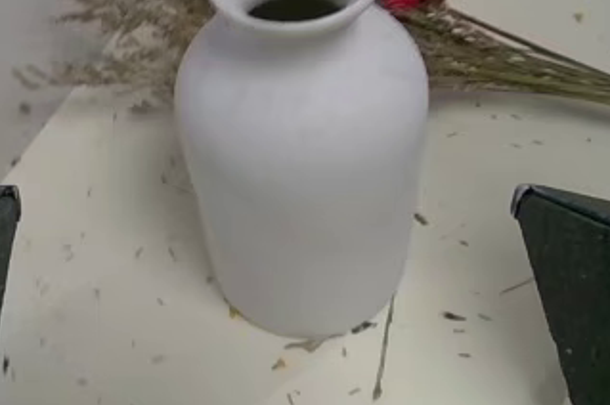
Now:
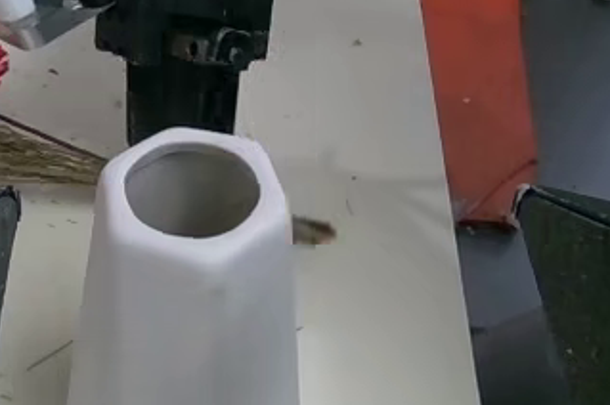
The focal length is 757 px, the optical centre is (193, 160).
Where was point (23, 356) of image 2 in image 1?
[498, 279]
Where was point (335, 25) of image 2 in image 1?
out of view
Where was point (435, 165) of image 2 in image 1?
out of view
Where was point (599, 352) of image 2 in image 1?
on the gripper
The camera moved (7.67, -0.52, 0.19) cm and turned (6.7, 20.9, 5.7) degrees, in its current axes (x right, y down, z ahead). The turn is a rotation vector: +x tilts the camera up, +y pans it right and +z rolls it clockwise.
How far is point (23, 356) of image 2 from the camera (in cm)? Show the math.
Same point in image 1: (498, 279)
Lens distortion: small
With the camera's turn undone = (498, 279) rotated by (-6.7, -20.9, -5.7) degrees = (224, 344)
Shift in x = 224 − 23 = 201 px
Pixels from centre = 224 − 193 = 31 px
Depth = (focal length × move right − pixels from centre × move ahead) / shift = (757 × 7.67 − 31 × 0.19) / 201 = (5806.19 − 5.89) / 201 = 5800.3 / 201 = 28.9 cm
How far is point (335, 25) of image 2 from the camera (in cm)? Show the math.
Same point in image 1: out of view, so can't triangulate
Depth by eye ≈ 45.3 cm
